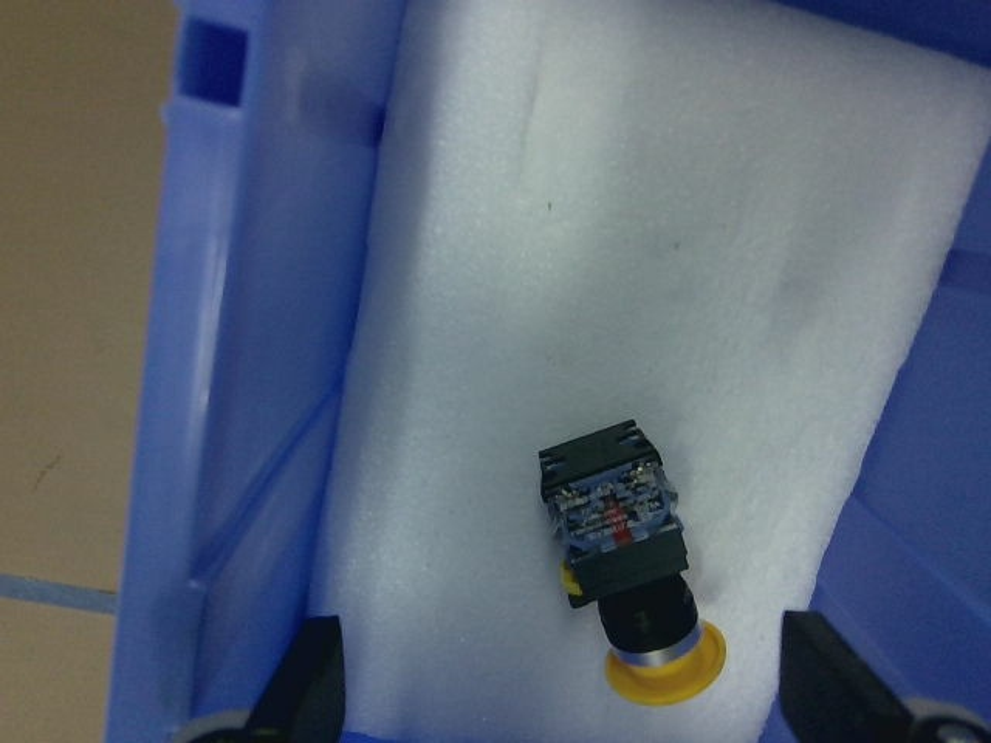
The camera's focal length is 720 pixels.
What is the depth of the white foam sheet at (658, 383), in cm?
22.9
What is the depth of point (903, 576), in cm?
20.5
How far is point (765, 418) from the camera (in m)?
0.229
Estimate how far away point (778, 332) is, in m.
0.222
